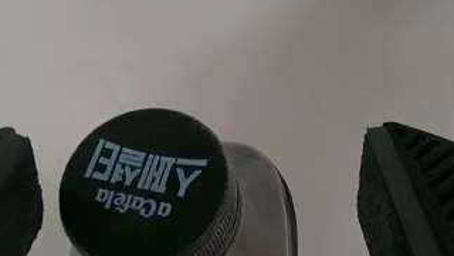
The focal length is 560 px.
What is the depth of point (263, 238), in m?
0.148
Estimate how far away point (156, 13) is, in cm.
36.7
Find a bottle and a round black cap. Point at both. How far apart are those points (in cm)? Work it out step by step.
Bottle: pixel (176, 214), depth ≈ 11.9 cm
Round black cap: pixel (148, 191), depth ≈ 12.1 cm
Gap in the image plane ≈ 0.8 cm
Depth gap = 12.1 - 11.9 = 0.2 cm
Distance = √(gap in the image plane² + depth gap²) = √(0.8² + 0.2²) = 0.8 cm
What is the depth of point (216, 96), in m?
0.329
